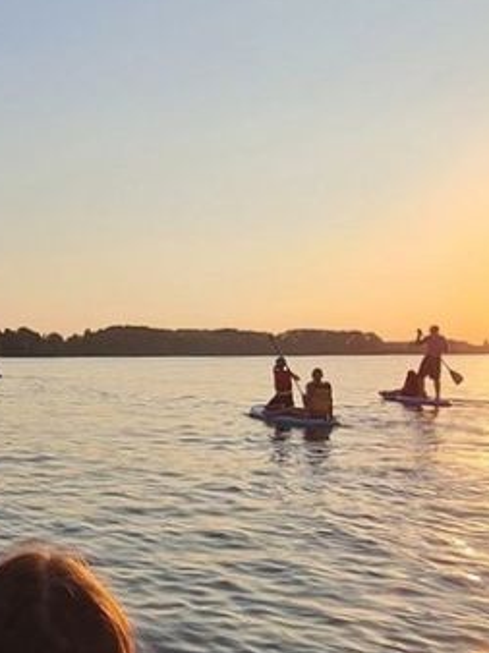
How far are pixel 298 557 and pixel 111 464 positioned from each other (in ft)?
36.4

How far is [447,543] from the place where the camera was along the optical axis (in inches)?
551

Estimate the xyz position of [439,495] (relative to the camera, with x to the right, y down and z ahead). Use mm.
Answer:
(3696, 3203, 18314)

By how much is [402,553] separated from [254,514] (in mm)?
3512

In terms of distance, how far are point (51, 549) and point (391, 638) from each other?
764 centimetres

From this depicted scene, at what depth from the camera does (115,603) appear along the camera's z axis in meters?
2.26

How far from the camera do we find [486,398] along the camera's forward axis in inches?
2111

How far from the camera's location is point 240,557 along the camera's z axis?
42.2 feet

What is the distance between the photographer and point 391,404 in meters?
44.1

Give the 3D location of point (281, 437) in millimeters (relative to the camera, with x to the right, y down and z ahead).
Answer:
(1111, 3372, 29395)

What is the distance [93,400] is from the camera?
50.2 meters

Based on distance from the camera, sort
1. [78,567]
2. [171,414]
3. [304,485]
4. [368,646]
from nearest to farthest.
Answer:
1. [78,567]
2. [368,646]
3. [304,485]
4. [171,414]

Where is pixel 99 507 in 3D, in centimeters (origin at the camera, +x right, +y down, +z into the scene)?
(-257, 319, 1701)

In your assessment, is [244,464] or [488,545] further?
[244,464]

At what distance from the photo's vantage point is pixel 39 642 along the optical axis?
6.70 ft

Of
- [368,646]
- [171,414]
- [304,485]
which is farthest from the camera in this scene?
[171,414]

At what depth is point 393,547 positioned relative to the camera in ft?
44.7

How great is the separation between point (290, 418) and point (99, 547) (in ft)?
60.0

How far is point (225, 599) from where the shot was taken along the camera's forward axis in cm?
1065

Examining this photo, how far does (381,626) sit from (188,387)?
57.2 meters

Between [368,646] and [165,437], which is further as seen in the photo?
[165,437]

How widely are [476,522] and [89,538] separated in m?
6.26

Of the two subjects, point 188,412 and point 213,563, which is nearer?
point 213,563
